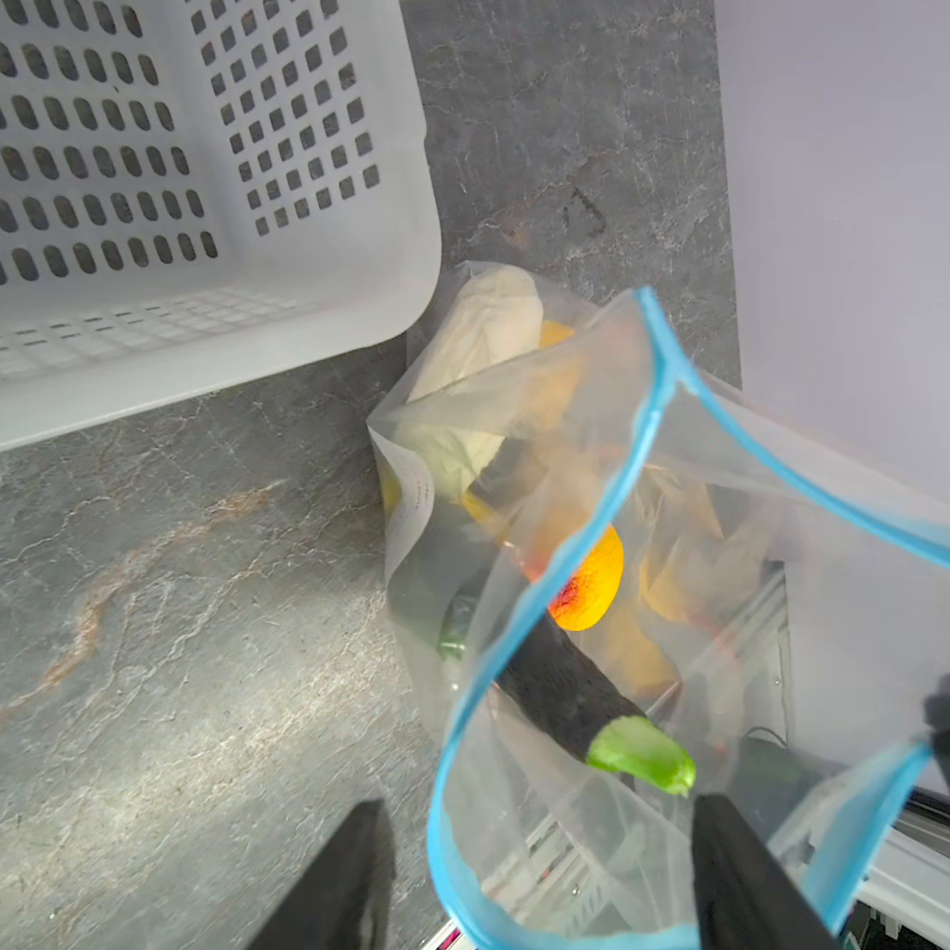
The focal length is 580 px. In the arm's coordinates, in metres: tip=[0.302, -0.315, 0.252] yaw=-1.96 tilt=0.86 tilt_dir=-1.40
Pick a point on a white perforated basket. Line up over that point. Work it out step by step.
White perforated basket: at (45, 216)
Where the gripper would land: (156, 612)
Offset right in the image ≈ -0.035 m
Offset up in the image ≈ 0.147 m
Image right, in the arm's axes = (cos(yaw), sin(yaw)) = (cos(-1.96), sin(-1.96)) = (-0.379, -0.925)
Image up, in the arm's axes = (-sin(yaw), cos(yaw)) = (0.925, -0.379)
Move = offset right × image right + offset up × image up = -0.035 × (-0.379, -0.925) + 0.147 × (0.925, -0.379) = (0.149, -0.023) m
New position = tip + move = (0.302, -0.315) + (0.149, -0.023) = (0.451, -0.338) m
Distance to move = √(0.149² + (-0.023)²) = 0.151 m
Lined up to begin with (within 0.02 m)? 0.151 ≥ 0.02, so no
